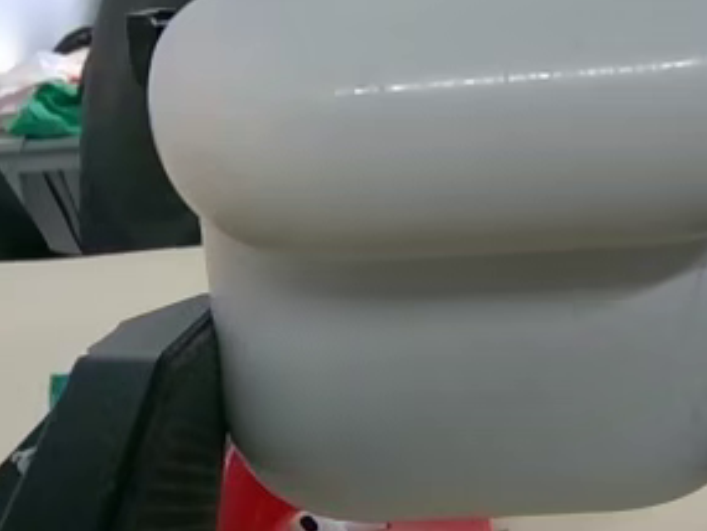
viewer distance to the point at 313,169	7.5cm
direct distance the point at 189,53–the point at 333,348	2.7cm
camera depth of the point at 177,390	8.0cm
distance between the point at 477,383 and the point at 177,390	2.5cm
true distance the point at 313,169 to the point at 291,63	0.9cm
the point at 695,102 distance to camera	7.2cm
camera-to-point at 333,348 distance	8.5cm
